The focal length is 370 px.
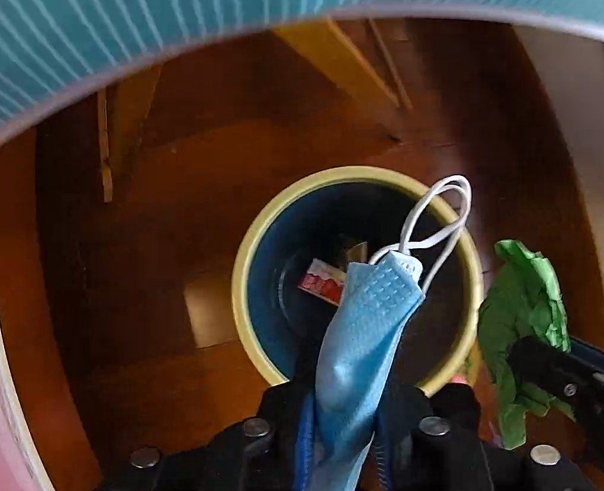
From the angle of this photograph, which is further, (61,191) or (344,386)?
(61,191)

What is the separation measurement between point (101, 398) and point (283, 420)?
0.65 metres

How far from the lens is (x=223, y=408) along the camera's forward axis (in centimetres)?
56.7

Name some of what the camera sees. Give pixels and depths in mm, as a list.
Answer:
- blue face mask [363,325]: 89 mm
- bin [242,278]: 342 mm

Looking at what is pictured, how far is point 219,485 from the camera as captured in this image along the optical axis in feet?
0.20

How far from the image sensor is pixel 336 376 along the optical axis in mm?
88

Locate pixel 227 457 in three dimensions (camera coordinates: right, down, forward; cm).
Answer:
(-1.8, 4.7, 7.0)

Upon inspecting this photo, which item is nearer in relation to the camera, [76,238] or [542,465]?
[542,465]

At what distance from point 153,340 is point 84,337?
0.466 feet

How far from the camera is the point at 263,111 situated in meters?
0.60

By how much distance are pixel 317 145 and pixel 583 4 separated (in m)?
0.55

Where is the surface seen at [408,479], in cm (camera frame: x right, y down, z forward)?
(2.1, 4.9, 6.2)

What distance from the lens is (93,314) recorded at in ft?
1.87

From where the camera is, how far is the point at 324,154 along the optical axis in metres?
0.60

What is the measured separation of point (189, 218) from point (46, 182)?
1.077 ft

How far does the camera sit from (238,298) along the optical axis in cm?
33.9

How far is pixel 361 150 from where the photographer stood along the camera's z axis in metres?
0.60

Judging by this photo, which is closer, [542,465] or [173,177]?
[542,465]
